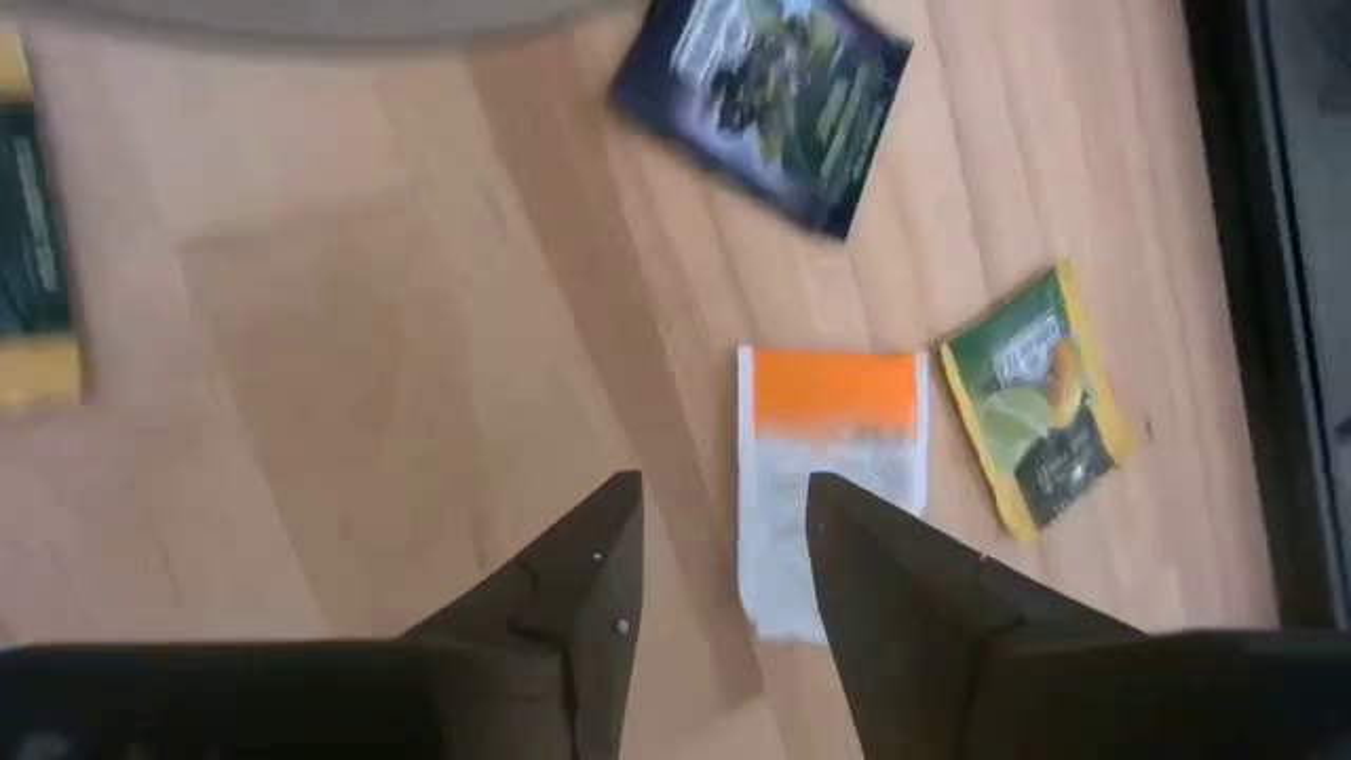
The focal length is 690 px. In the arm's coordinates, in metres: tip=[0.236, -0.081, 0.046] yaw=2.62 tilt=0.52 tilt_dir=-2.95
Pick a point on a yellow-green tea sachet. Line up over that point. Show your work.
Yellow-green tea sachet: at (1039, 410)
Where the gripper would land: (610, 452)
Offset right in the image ≈ 0.151 m
Offset up in the image ≈ 0.006 m
Image right, in the arm's axes = (cos(yaw), sin(yaw)) = (cos(2.62), sin(2.62)) = (-0.867, 0.498)
Image up, in the arm's axes = (-sin(yaw), cos(yaw)) = (-0.498, -0.867)
Move = offset right · image right + offset up · image up = 0.151 · (-0.867, 0.498) + 0.006 · (-0.498, -0.867) = (-0.134, 0.070) m
New position = tip + move = (0.236, -0.081) + (-0.134, 0.070) = (0.102, -0.011) m
Distance to move = √((-0.134)² + 0.070²) = 0.151 m
Lined up to begin with (within 0.02 m)? 0.151 ≥ 0.02, so no
